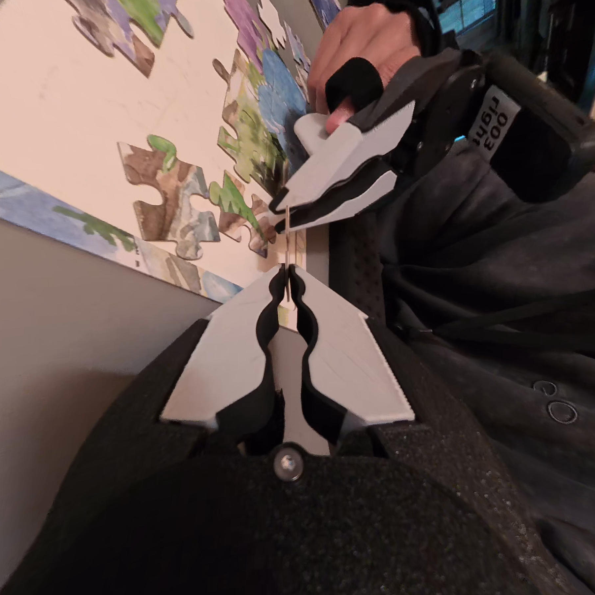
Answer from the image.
**Question:** distance the surface at [227, 245] and the white label @ [493, 119]
(in centimeters) Write numbers in words.
**Answer:** nineteen centimetres

**Question:** distance the surface at [578, 325] and the surface at [135, 418]
(in centimeters) Write numbers in words.
**Answer:** forty-one centimetres

**Question:** distance the surface at [166, 344] and the surface at [149, 331]
(in centimeters) Write numbers in words.
**Answer:** one centimetre

**Question:** distance the surface at [419, 216] and the surface at [355, 250]
(in centimeters) Write numbers in words.
**Answer:** sixteen centimetres

**Question:** In this picture, how far from the camera is the white label @ [493, 119]? (in centimeters) Write numbers in words.
**Answer:** eighteen centimetres

**Question:** What is the distance between the camera and the surface at [166, 344]? (in centimeters) Write numbers in words.
**Answer:** twelve centimetres

